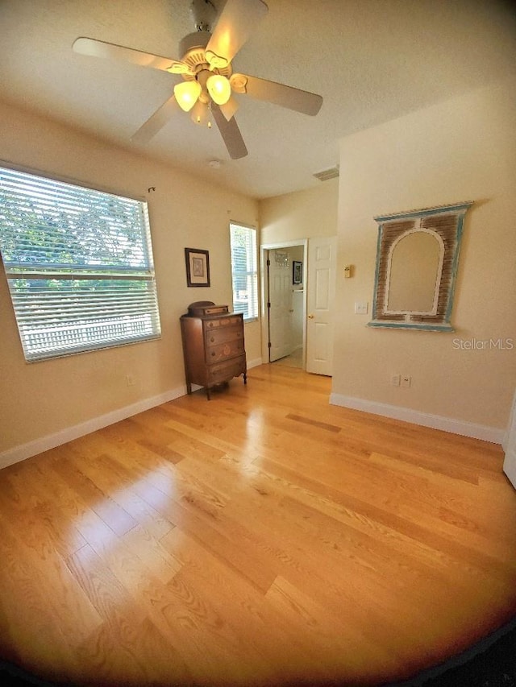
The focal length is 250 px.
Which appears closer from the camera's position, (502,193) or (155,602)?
(155,602)

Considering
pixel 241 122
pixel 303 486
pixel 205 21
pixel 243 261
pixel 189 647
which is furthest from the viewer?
pixel 243 261

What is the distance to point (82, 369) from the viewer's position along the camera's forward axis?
91.3 inches

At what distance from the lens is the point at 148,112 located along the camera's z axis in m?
1.92

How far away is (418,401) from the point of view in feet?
7.77

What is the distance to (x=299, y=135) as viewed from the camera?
2.22 m

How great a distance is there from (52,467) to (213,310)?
2.07m

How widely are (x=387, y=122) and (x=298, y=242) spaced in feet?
5.61

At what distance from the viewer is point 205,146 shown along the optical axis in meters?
2.35

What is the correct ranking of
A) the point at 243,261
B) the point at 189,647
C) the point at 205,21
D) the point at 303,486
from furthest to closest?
the point at 243,261 > the point at 303,486 > the point at 205,21 > the point at 189,647

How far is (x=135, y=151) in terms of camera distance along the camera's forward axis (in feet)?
8.08

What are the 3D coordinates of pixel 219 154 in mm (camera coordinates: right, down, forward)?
(-378, -1872, 2512)

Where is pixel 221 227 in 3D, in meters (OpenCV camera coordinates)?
(-0.50, -1.57, 3.44)

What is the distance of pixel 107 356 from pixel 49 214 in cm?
126

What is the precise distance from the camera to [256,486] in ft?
5.52

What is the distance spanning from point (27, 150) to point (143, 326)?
1607mm

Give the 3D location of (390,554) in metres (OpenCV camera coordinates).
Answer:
(0.65, 1.03, 1.24)

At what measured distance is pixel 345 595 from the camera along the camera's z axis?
109cm

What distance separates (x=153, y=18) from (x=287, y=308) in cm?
376

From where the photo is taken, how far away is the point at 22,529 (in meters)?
1.43

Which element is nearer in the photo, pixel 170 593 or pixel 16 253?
pixel 170 593

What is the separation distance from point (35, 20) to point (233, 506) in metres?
2.73

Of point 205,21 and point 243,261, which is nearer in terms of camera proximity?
point 205,21
